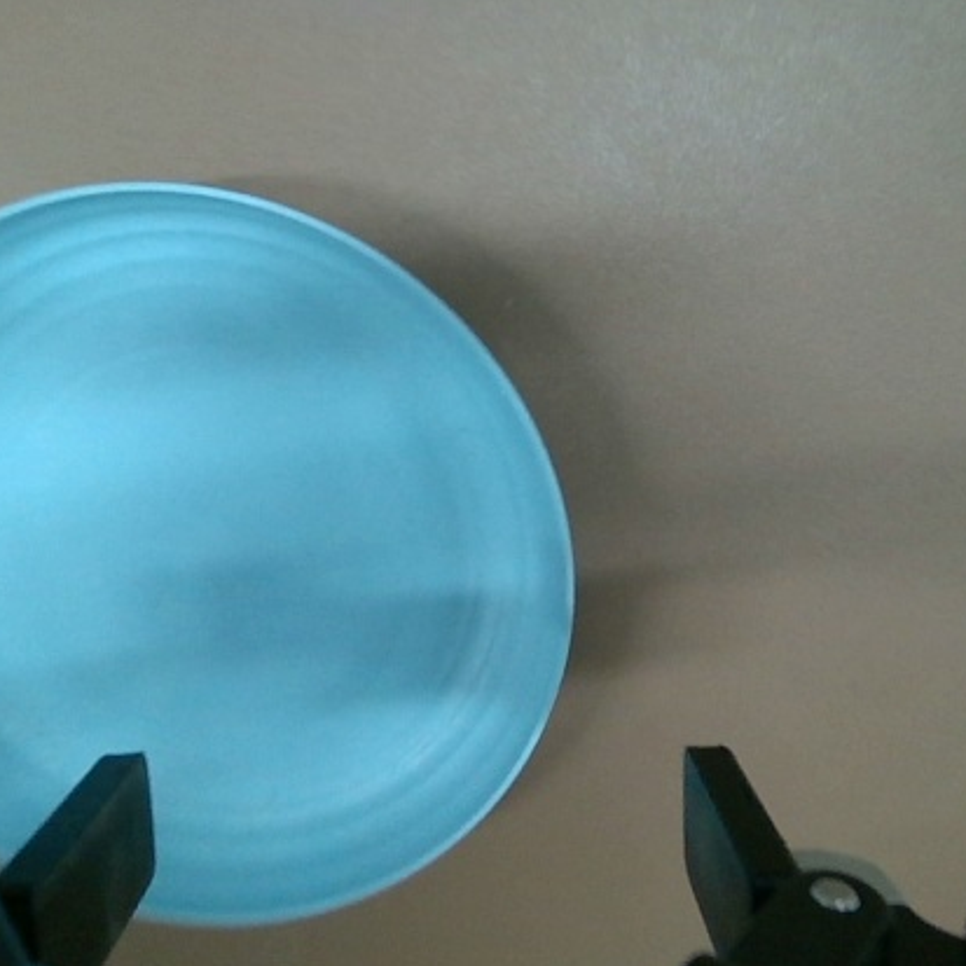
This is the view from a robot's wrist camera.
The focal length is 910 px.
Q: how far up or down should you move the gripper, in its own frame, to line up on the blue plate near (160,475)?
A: Up: 0.038 metres
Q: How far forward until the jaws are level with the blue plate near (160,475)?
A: 0.085 metres
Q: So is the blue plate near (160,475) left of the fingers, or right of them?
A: Left
